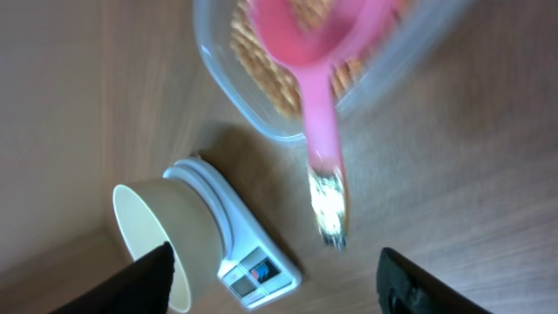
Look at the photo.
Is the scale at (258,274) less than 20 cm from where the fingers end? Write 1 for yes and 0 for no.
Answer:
0
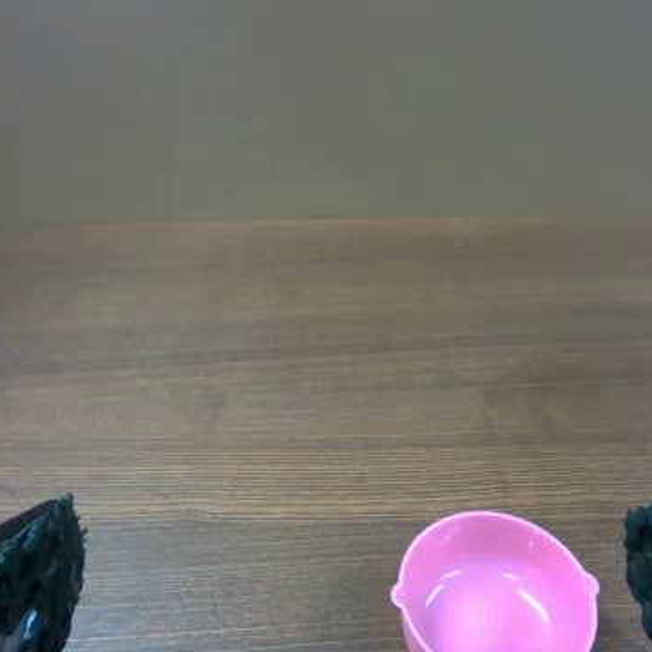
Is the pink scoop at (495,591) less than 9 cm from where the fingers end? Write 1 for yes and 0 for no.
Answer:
0
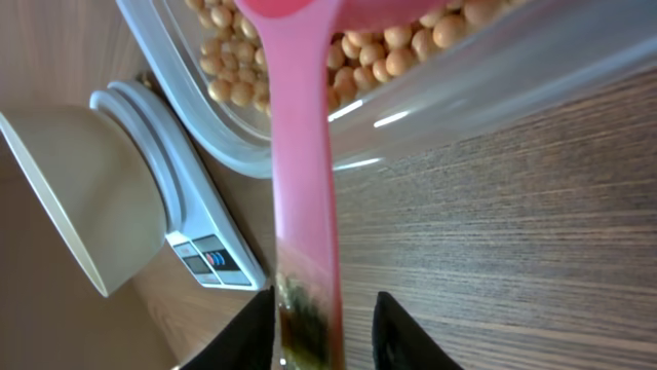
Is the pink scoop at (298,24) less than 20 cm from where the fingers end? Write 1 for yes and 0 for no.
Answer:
1
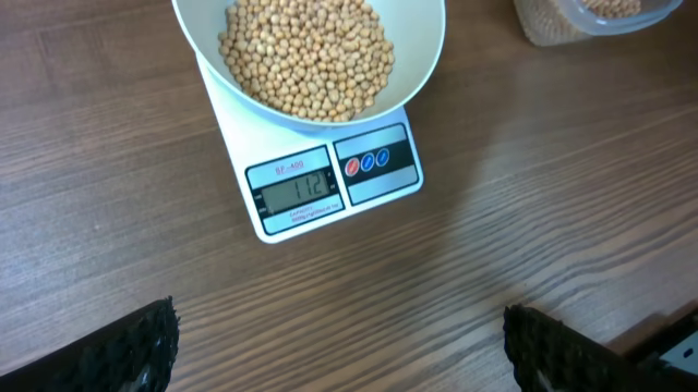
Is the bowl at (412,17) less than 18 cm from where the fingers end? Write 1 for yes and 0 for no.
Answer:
0
